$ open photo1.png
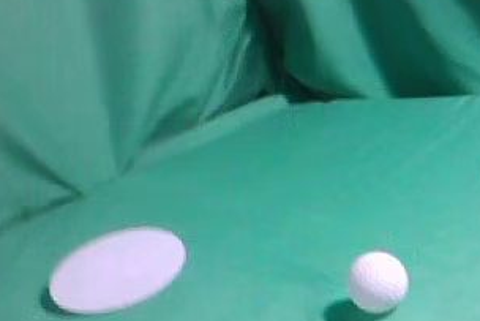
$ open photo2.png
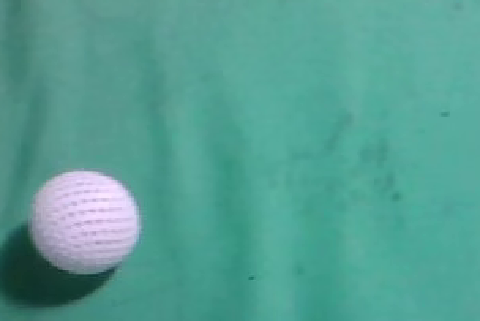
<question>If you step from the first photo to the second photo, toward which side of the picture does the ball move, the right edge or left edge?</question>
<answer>left edge</answer>
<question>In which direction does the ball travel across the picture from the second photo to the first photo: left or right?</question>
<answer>right</answer>
